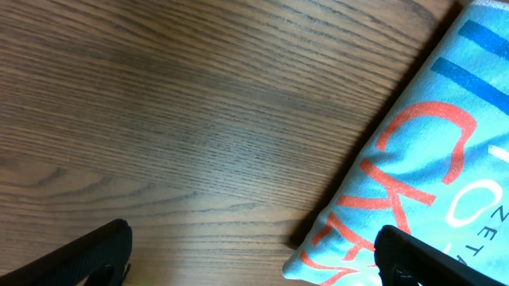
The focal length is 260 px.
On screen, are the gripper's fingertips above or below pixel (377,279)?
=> Above
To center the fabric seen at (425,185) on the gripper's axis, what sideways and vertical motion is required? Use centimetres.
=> 11.2 cm right; 2.7 cm down
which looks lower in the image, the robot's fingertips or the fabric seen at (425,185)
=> The robot's fingertips
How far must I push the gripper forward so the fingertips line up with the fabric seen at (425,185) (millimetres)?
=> Approx. 68 mm
